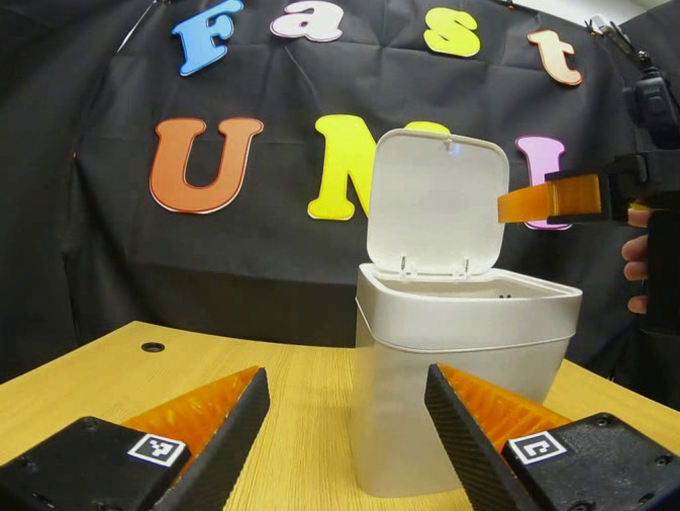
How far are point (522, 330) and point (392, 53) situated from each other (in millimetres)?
852

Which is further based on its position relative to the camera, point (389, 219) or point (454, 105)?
point (454, 105)

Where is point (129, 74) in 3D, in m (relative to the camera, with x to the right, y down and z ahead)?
(-0.627, -0.585, 0.649)

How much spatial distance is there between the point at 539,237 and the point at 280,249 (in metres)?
0.652

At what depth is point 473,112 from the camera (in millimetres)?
716

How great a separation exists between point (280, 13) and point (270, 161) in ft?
1.784

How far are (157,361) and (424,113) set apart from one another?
900mm

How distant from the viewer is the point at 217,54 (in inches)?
27.06

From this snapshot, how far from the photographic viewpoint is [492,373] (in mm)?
216

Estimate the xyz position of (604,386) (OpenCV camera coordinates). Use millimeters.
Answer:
(566, 335, 466)

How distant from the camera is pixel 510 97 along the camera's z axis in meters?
0.710

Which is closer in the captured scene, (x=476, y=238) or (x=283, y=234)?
(x=476, y=238)

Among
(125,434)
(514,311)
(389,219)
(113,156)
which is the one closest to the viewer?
(125,434)

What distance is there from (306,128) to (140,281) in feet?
2.004

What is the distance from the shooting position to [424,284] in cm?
37.8

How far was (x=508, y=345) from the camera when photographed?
211 millimetres

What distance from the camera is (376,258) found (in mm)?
379

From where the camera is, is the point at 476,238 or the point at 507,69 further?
the point at 507,69

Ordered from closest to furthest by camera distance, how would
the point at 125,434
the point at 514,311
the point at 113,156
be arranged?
the point at 125,434
the point at 514,311
the point at 113,156

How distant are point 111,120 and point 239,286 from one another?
0.649 m

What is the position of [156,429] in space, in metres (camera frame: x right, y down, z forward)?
(-0.063, 0.069, 0.082)

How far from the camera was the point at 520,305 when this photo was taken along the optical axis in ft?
0.681

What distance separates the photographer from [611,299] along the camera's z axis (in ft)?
2.205
